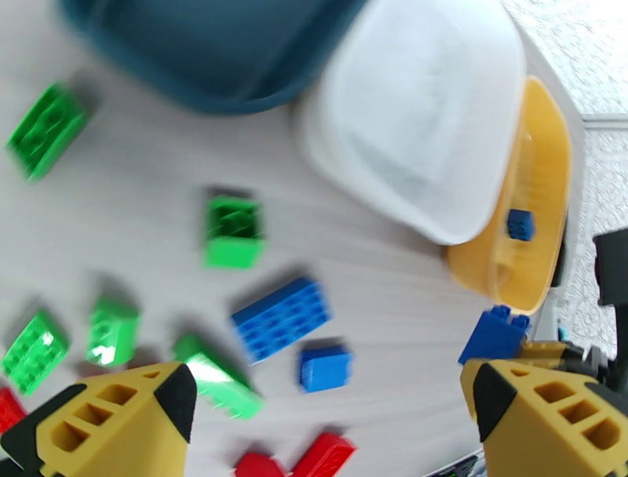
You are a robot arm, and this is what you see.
Where in the image do you see a small blue brick, and how far from the camera (in millimeters)?
Answer:
(324, 367), 235 mm
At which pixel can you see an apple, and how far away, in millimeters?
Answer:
no apple in this image
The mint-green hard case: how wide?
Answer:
no mint-green hard case in this image
Is there a green brick in this image?
Answer:
yes
